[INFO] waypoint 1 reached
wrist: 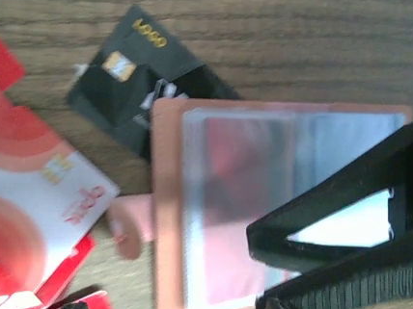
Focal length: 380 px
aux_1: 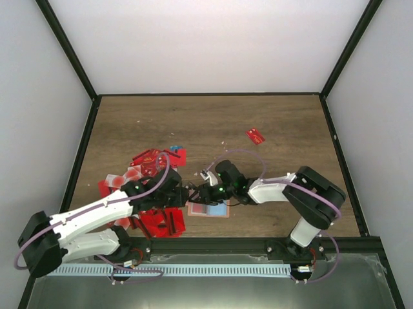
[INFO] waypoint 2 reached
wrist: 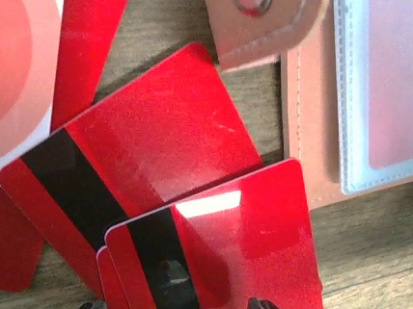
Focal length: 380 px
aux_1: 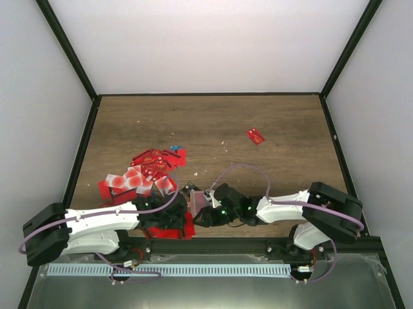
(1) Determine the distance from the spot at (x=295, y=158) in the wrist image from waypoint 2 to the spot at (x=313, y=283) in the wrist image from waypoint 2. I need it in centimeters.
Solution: 4.0 cm
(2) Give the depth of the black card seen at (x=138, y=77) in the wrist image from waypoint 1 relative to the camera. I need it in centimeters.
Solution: 16.7 cm
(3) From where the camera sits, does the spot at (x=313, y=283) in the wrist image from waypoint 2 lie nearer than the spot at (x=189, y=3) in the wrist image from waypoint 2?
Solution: no
